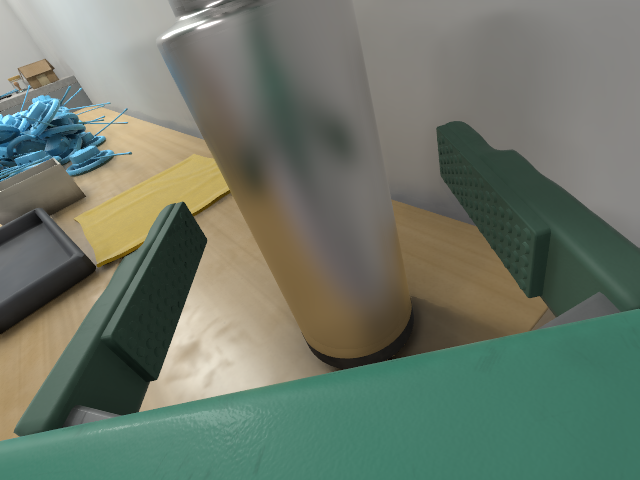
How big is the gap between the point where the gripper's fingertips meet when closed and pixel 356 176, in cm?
1.9

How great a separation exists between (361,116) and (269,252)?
0.248 ft

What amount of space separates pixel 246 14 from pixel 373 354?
0.18 m

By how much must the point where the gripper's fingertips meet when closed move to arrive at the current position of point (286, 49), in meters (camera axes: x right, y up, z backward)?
(-0.007, 0.039, 0.035)

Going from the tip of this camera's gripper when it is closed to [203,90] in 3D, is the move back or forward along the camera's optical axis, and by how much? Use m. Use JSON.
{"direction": "back", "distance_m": 0.025}

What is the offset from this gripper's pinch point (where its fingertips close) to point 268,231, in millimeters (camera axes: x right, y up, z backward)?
(-20, -17, -11)

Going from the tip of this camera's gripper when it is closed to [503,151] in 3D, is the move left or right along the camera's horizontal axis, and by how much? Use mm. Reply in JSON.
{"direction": "right", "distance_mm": 58}

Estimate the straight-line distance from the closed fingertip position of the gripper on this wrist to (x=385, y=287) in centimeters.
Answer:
7.1

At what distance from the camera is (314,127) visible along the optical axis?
125 millimetres

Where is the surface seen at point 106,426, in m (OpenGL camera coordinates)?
(-0.033, -0.029, -0.053)

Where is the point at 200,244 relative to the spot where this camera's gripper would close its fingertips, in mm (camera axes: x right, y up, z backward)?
(-48, -23, -5)

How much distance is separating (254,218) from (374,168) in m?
0.06

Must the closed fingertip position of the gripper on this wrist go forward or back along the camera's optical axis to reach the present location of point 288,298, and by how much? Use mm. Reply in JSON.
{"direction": "forward", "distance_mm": 48}

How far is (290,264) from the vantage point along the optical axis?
0.17 metres

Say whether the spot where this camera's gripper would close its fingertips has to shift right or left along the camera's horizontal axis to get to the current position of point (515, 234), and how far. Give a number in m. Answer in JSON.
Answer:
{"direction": "right", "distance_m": 0.051}

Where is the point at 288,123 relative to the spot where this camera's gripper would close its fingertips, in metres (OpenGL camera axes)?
(-0.007, 0.020, 0.023)

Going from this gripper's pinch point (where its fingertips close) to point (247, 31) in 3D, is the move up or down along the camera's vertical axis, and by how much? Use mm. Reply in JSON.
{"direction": "up", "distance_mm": 42}

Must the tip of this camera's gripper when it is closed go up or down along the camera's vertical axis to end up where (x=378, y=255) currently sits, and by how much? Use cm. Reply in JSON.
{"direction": "down", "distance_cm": 2.9}

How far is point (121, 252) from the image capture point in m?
0.42

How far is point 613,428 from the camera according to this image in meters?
0.04
